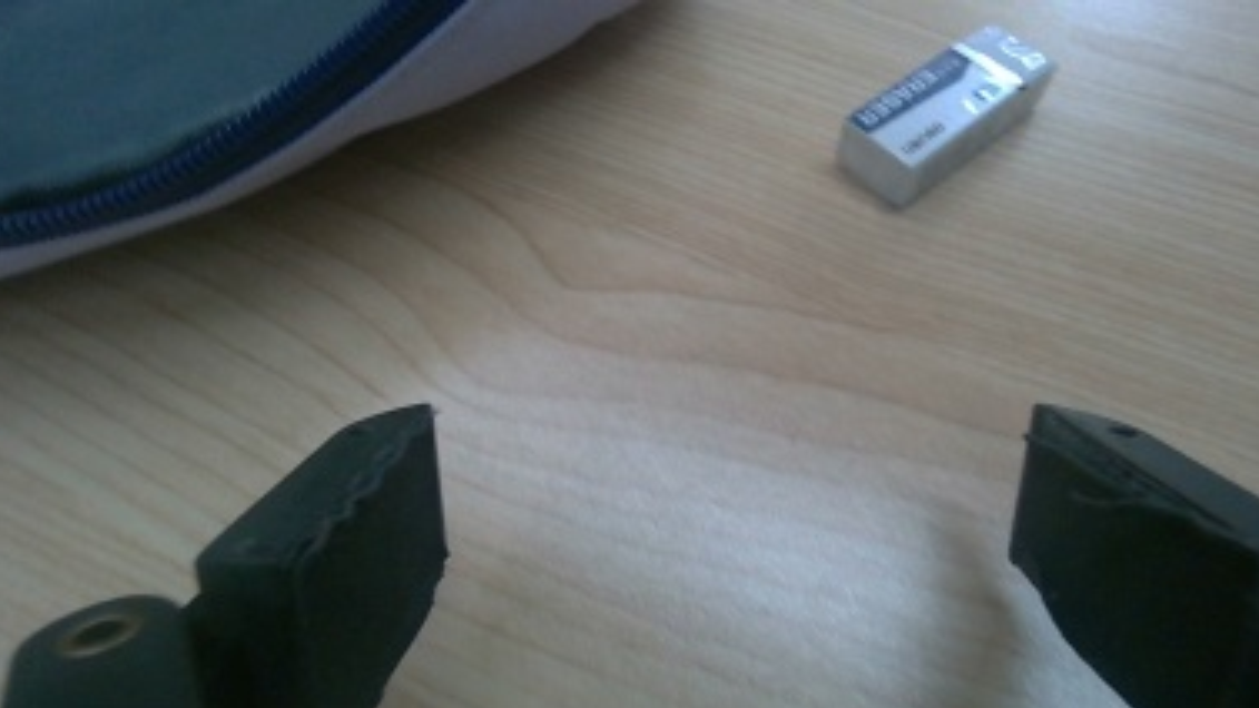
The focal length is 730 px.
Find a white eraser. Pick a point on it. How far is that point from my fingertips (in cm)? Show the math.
Where the fingertips would meet: at (720, 442), depth ≈ 11.2 cm
White eraser: at (926, 125), depth ≈ 13.5 cm
Ahead = object depth - fingertip depth = 13.5 - 11.2 = 2.3 cm
Right of the fingertips ≈ 4.0 cm
Down from the fingertips ≈ -5.8 cm
Total distance = √(ahead² + right² + down²) = √(2.3² + 4.0² + (-5.8)²) = 7.4 cm
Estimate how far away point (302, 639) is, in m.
0.06
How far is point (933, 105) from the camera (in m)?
0.14
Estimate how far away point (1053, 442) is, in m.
0.08
